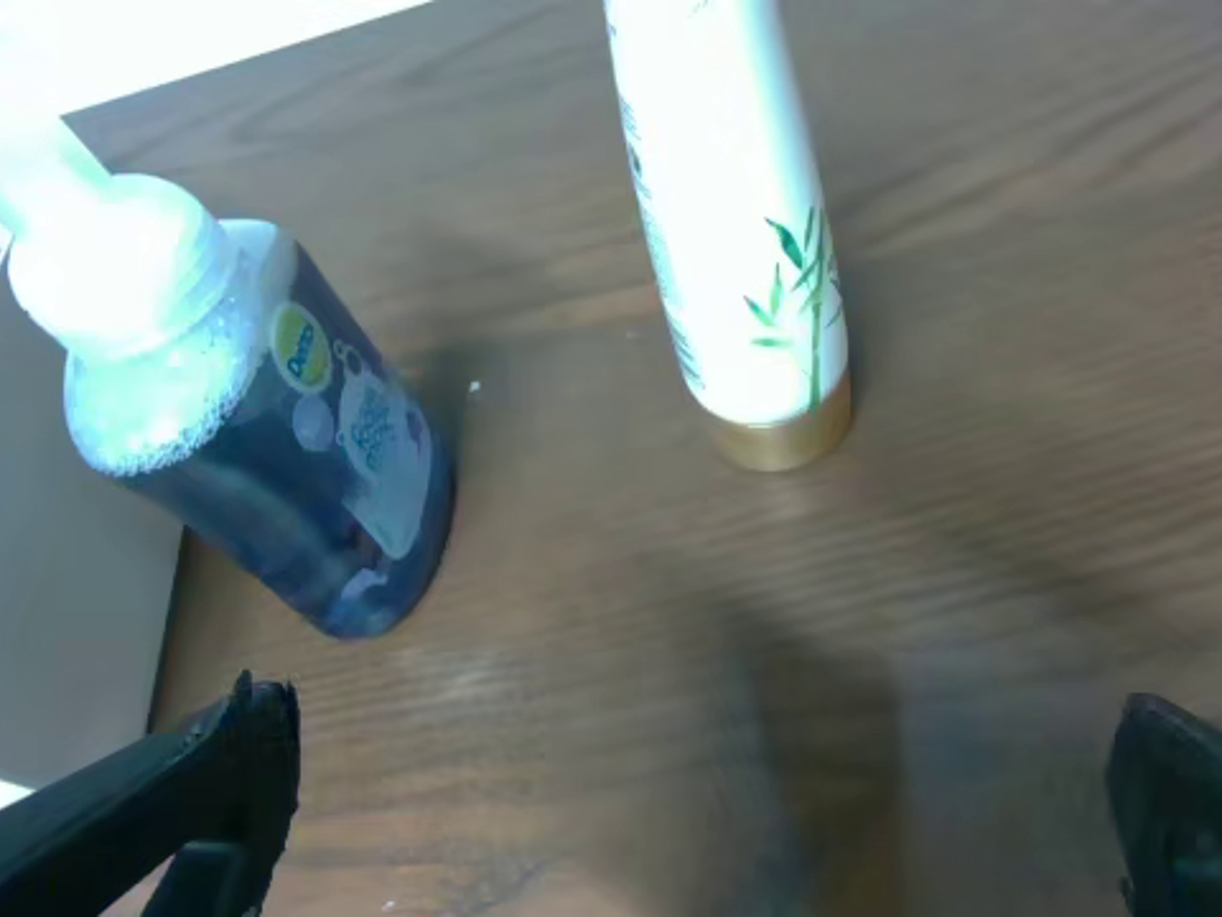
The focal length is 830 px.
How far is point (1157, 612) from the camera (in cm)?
20.3
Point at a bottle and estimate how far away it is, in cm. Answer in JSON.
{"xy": [721, 164], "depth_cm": 17.2}
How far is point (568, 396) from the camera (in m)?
0.291
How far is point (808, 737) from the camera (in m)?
0.204
